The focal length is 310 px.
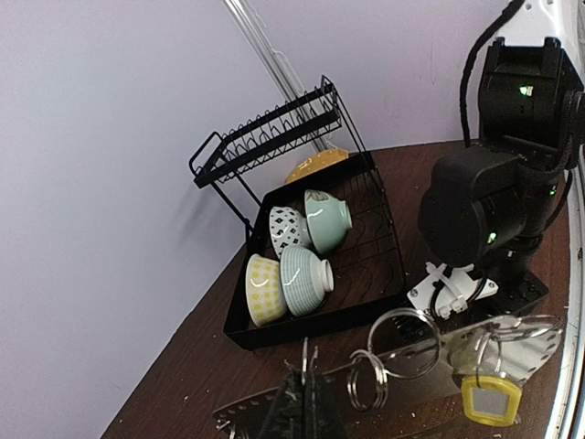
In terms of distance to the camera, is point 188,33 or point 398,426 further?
point 188,33

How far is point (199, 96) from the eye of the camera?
2.232 ft

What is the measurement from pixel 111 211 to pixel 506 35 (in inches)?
26.82

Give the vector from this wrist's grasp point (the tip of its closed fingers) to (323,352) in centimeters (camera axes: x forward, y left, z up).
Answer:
(33.2, -3.1, -12.9)

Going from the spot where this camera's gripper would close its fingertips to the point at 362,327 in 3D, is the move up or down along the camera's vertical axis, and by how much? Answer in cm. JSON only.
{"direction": "down", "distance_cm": 9.2}

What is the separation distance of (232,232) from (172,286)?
0.205 m

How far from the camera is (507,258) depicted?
21.7cm

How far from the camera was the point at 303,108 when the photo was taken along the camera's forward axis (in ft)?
2.105

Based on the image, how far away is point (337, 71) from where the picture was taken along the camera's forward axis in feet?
2.444

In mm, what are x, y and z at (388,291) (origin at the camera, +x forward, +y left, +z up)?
(436, -129, -93)

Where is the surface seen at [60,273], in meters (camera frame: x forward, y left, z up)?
(0.476, 0.476, -0.088)

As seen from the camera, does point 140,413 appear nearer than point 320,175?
Yes

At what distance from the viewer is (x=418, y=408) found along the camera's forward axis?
0.976ft

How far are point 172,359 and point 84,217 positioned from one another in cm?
34.8

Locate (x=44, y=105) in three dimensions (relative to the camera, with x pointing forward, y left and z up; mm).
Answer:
(431, 513, 245)

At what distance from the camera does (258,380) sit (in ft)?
1.450

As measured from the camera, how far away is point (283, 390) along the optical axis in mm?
79

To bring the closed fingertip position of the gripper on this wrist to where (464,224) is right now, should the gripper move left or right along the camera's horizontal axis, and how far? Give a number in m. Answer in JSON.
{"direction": "right", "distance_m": 0.099}

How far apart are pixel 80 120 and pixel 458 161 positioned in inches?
25.97

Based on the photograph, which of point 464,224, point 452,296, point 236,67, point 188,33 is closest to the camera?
point 464,224

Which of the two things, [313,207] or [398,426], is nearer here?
[398,426]

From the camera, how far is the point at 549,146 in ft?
0.532

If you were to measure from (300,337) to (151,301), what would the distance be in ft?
1.239

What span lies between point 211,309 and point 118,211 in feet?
0.958

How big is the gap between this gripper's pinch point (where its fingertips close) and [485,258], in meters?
0.214

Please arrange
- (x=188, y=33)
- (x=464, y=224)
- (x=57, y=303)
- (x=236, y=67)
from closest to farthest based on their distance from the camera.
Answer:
1. (x=464, y=224)
2. (x=57, y=303)
3. (x=188, y=33)
4. (x=236, y=67)

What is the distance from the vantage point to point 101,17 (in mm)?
480
